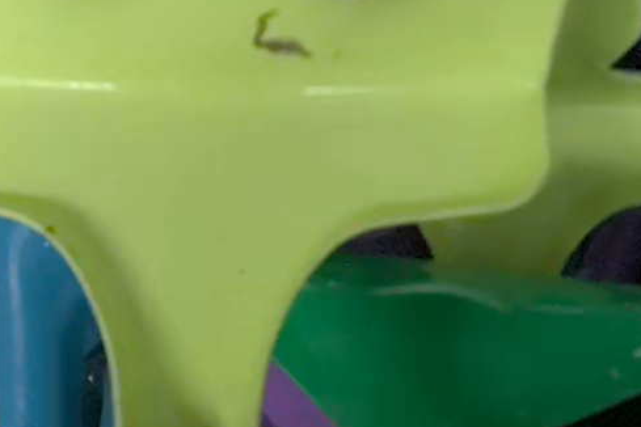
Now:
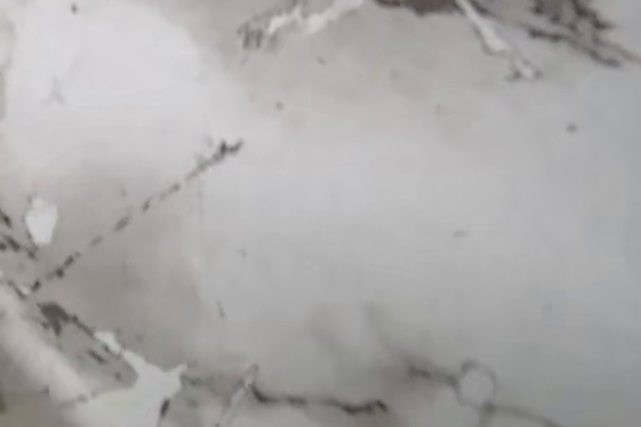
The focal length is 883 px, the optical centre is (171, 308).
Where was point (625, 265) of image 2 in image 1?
out of view
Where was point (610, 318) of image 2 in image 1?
out of view
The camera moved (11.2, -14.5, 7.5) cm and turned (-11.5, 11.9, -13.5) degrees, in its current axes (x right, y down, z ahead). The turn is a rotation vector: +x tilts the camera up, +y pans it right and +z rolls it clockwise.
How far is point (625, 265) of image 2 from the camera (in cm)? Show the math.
Same point in image 1: out of view, so can't triangulate
Estimated depth ≈ 10.9 cm
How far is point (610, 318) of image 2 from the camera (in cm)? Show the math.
Same point in image 1: out of view, so can't triangulate
Estimated depth ≈ 10.9 cm
